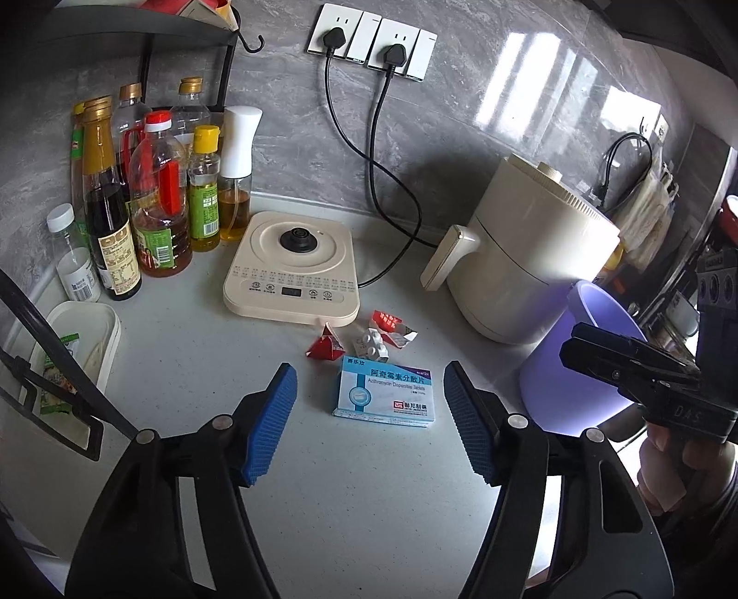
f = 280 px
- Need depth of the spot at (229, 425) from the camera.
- Approx. 2.8 inches
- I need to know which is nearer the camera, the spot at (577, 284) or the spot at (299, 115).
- The spot at (577, 284)
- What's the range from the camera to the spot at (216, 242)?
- Approx. 15.3 inches
